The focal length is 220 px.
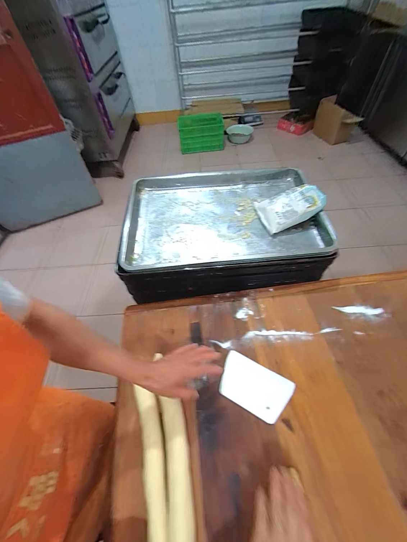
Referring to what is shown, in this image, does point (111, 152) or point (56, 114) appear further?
point (111, 152)

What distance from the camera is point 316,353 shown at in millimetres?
532

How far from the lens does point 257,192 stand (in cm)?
82.1

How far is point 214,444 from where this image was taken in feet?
1.465

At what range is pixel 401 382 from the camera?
1.579 ft

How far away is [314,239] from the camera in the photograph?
2.174 ft

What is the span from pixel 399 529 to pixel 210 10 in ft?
10.284

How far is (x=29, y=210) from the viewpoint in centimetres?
191.7

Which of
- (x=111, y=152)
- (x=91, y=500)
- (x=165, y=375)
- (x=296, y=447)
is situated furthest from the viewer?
(x=111, y=152)

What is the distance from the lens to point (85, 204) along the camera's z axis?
202.8 centimetres

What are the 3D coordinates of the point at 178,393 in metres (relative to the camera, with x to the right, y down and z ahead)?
(-0.045, 0.221, 0.403)

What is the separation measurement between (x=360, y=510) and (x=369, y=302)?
1.406ft

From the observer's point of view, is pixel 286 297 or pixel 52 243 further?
pixel 52 243

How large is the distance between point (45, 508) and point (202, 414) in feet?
0.980

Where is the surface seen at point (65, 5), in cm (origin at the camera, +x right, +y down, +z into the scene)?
(-95.5, -184.2, 155.0)

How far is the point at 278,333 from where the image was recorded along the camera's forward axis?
0.565 m

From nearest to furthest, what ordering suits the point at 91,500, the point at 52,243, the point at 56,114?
the point at 91,500
the point at 56,114
the point at 52,243

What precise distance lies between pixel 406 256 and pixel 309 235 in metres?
1.410

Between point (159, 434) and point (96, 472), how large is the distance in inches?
10.32

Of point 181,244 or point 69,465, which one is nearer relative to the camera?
point 69,465

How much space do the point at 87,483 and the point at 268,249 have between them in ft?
2.367

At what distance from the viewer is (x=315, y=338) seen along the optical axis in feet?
1.822

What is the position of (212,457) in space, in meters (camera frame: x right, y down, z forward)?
(0.018, 0.364, 0.437)
